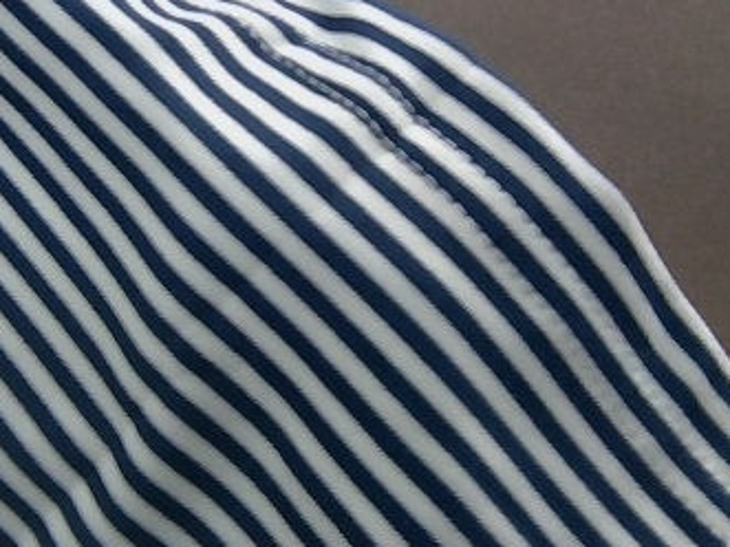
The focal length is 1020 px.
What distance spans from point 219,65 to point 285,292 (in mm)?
40

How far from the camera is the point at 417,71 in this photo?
6.60 inches

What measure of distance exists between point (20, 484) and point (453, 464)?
2.65 inches

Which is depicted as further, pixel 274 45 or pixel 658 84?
pixel 658 84

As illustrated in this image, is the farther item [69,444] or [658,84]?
[658,84]

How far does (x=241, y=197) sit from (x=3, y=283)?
4.3 centimetres

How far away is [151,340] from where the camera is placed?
157 mm

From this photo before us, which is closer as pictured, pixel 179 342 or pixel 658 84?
pixel 179 342

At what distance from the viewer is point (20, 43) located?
0.544 ft

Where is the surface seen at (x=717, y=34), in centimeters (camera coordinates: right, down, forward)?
(6.4, -4.4, 19.3)

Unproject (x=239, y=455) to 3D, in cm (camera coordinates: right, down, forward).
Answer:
(-2.0, 2.8, 15.7)

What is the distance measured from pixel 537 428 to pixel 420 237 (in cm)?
3.4

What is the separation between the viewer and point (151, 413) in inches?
6.15

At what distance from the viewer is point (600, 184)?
16.3cm

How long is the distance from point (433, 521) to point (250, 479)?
28 millimetres

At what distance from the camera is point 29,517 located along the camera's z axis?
15.7 cm

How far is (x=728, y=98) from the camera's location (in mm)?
190

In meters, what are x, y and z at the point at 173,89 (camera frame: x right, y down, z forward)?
(-0.031, -0.030, 0.161)

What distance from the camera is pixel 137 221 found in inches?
6.30

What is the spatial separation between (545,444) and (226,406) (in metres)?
0.049

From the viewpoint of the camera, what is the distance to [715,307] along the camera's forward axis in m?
0.180
